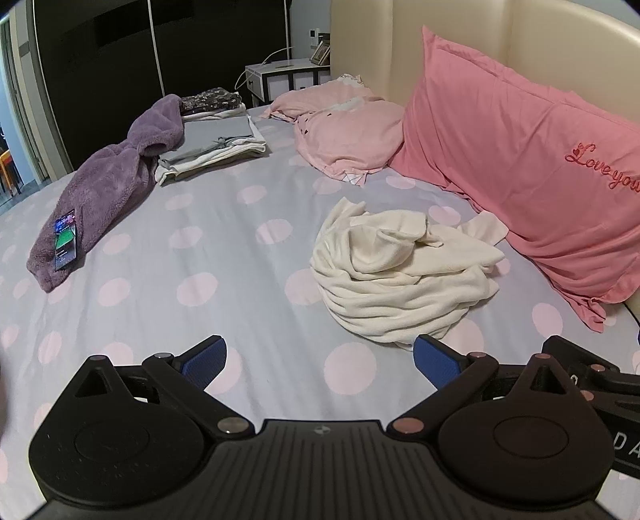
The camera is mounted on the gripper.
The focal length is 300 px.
1. Which is nearer in depth, the phone near (65, 239) or the spot at (545, 399)?
The spot at (545, 399).
2. how far away is the spot at (352, 272) from the polka-dot bed sheet near (224, 280)
[m]
~0.20 m.
3. Depth estimate for the crumpled cream garment near (400, 275), please. [m]
~0.41 m.
4. Give the depth of the purple fleece garment near (107, 180) relative to the camera. [m]
~0.57 m.
5. Looking at this photo, is the spot at (75, 382) farther from the camera than the polka-dot bed sheet near (224, 280)? True or false?
False.
6. What's the camera's distance to the spot at (442, 401)? [m]
~0.07 m.
7. I'm trying to tell which is farther from the camera, the spot at (181, 259) or the spot at (352, 272).
The spot at (181, 259).
